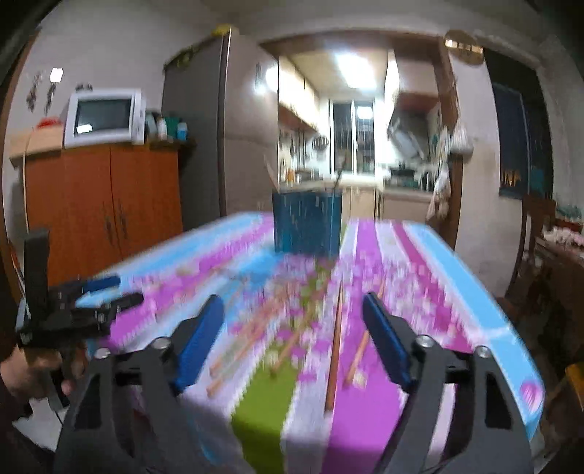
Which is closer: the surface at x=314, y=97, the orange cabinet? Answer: orange cabinet
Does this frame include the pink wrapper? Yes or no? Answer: No.
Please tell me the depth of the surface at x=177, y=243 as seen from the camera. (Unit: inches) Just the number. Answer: 22.9
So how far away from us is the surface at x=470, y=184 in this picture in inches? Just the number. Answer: 45.3
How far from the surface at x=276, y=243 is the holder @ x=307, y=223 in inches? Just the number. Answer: 3.5
